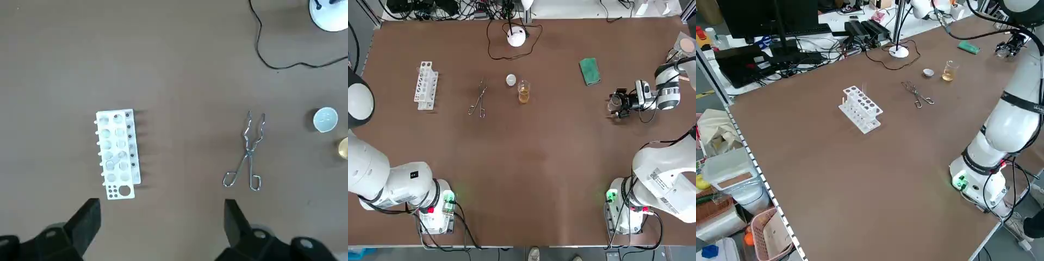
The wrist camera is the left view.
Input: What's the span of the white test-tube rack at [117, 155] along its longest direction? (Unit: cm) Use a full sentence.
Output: The real-world length of the white test-tube rack at [117, 155] comes to approximately 22.3 cm.
